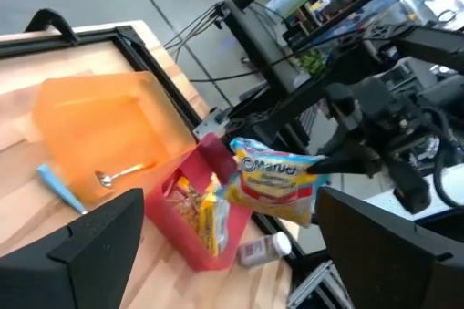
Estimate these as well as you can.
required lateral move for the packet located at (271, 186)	right
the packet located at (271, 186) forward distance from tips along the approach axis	0.267 m
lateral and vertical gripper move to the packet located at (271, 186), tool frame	right: 0.081 m / down: 0.133 m
